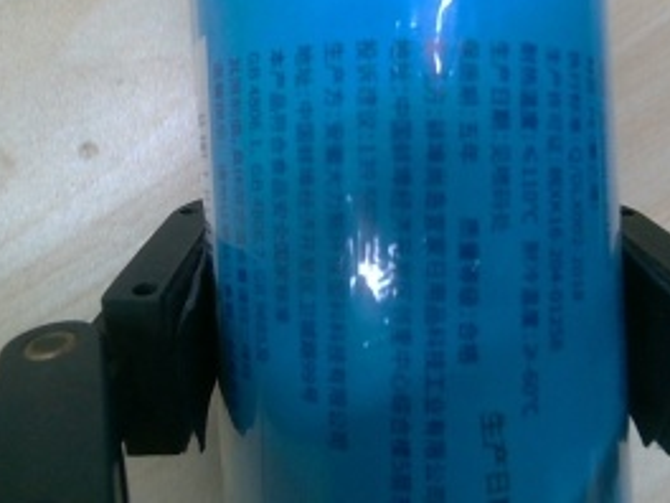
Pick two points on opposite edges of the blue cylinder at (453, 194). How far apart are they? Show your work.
Real size ≈ 4.2 cm
Opposite edges: (208, 207), (611, 186)
Apparent size = √((611 − 208)² + (207 − 186)²) = 404 px
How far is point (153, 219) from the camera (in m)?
0.109
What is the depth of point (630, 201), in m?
0.126
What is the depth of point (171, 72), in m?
0.109
